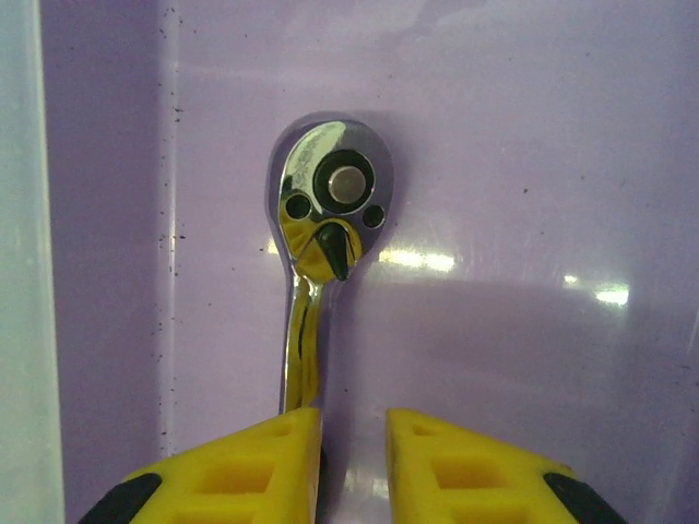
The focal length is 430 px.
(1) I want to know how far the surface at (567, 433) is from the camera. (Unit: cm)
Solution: 10 centimeters
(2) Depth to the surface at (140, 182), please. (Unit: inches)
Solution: 5 inches
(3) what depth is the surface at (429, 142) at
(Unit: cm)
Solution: 10 centimeters
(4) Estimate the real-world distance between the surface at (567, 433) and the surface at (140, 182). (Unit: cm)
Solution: 13 centimeters
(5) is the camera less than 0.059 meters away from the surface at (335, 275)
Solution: nope
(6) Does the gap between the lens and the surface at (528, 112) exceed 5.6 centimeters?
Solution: yep
